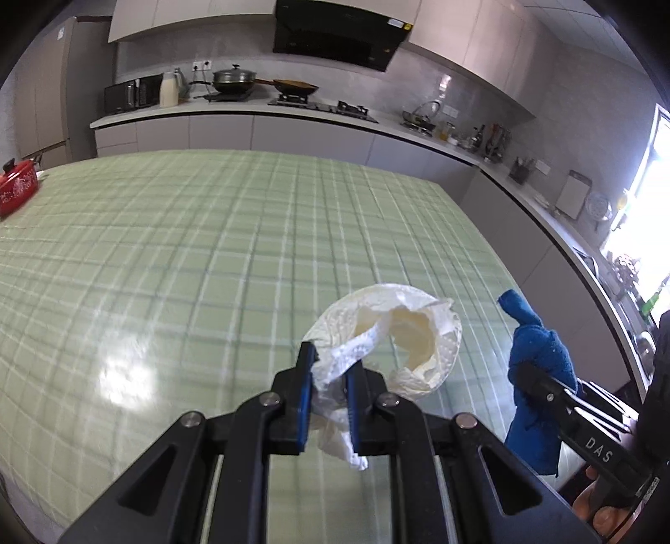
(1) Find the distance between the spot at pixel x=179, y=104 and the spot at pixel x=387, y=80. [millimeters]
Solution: approximately 1554 mm
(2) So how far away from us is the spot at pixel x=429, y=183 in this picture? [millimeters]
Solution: approximately 567 mm
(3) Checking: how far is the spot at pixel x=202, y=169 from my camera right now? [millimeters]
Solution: approximately 391 mm
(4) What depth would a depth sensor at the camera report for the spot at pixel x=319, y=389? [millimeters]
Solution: approximately 100 mm
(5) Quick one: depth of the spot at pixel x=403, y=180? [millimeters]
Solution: approximately 524 mm
